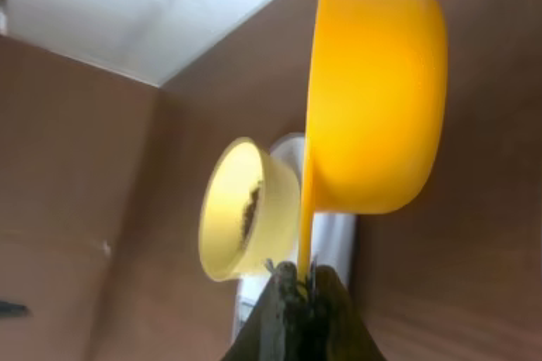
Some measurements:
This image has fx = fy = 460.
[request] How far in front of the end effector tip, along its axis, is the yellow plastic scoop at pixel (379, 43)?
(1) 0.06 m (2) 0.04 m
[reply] 2
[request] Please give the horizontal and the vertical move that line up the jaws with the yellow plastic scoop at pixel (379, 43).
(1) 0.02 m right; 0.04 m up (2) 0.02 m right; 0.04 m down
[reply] 1
